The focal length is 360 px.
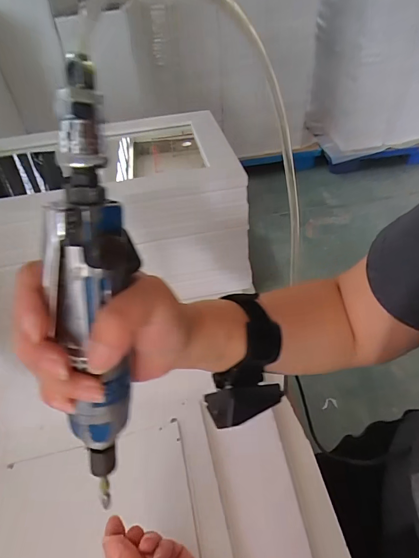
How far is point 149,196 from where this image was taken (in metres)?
0.44

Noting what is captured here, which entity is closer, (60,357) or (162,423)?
(60,357)

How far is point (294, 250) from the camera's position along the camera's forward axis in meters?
0.38

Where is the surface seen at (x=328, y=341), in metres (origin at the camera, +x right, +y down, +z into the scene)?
(0.115, 0.060, 0.349)

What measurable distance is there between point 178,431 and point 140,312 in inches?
9.98

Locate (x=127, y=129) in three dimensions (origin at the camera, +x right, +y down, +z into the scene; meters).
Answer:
(-0.142, -0.259, 0.623)

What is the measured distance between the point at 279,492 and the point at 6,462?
28.8 centimetres

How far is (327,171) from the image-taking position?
2.65 m

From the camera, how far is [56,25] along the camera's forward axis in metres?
1.39

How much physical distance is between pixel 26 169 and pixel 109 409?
526 mm

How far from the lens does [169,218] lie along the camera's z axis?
0.47 metres

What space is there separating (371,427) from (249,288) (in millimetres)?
261

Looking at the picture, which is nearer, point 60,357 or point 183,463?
point 60,357

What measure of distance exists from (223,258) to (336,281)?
184 millimetres

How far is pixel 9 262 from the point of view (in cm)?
46.6

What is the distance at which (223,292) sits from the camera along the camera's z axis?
1.859 ft

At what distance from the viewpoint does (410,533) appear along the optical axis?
333 millimetres

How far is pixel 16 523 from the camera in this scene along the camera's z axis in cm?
34.2

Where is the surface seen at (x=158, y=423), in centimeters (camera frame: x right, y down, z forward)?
(-5.7, 16.0, 39.7)

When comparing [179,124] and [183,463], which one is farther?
[179,124]

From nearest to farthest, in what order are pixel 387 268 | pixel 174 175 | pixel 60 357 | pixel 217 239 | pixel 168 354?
pixel 60 357
pixel 168 354
pixel 387 268
pixel 174 175
pixel 217 239

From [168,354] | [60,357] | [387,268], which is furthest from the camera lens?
[387,268]
